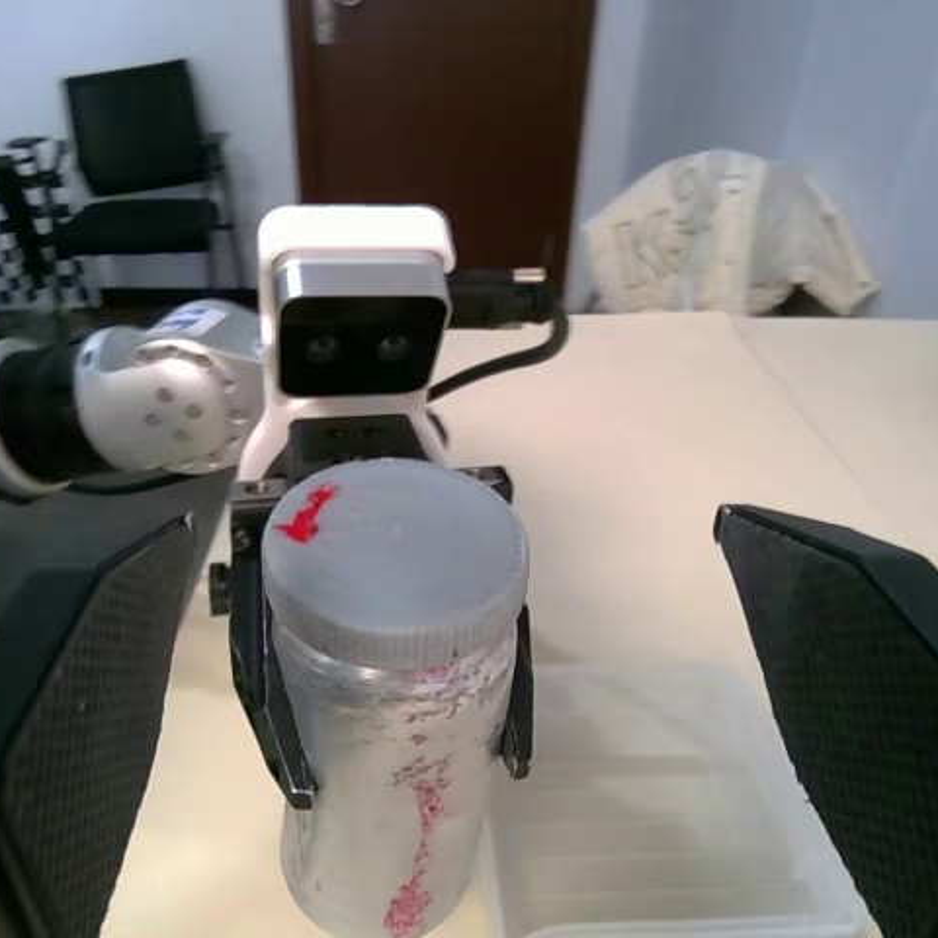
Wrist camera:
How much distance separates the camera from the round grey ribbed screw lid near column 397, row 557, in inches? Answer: 5
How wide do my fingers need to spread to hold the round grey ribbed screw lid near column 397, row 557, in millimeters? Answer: 44
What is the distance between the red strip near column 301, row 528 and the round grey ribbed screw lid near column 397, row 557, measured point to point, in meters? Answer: 0.02
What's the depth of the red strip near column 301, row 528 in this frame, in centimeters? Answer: 13
